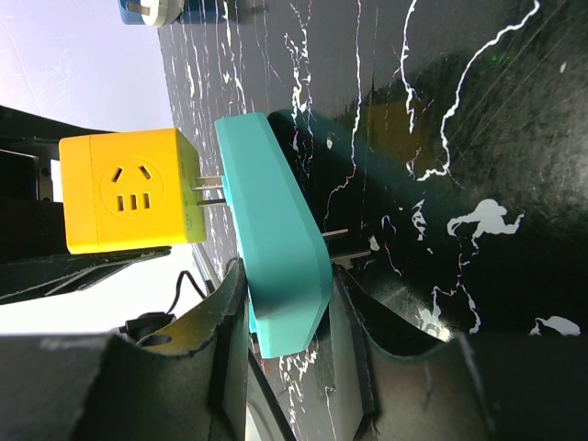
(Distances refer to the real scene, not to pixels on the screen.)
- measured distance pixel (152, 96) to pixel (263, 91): 545 mm.
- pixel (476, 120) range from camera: 90 mm.
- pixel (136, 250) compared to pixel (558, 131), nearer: Pixel (558, 131).
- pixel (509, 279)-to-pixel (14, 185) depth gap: 132 mm.
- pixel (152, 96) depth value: 674 mm.
